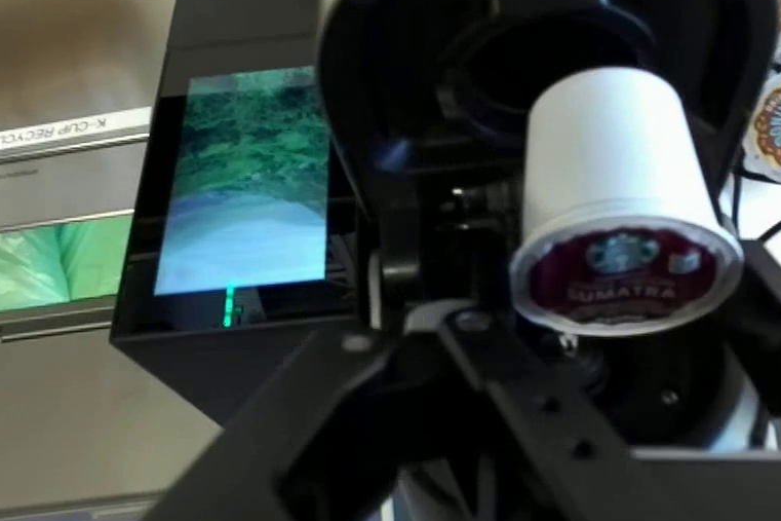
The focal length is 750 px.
Tell me how wide the small white container at (624, 266) is.

3.9 cm.

wondering how long the small white container at (624, 266) is

5.9 cm.

Tell me the distance from the camera to the small white container at (624, 266).

15.5 cm.

